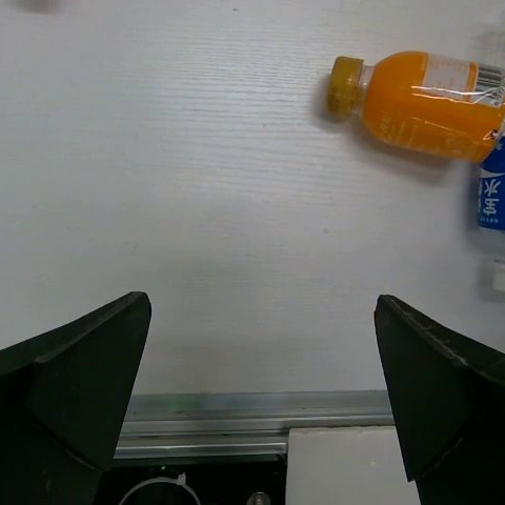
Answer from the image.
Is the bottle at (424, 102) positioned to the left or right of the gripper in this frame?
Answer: right
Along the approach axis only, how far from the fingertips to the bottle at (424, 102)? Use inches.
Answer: 6.5
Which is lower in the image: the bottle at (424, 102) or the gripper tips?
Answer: the gripper tips
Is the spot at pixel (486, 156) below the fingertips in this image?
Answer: no
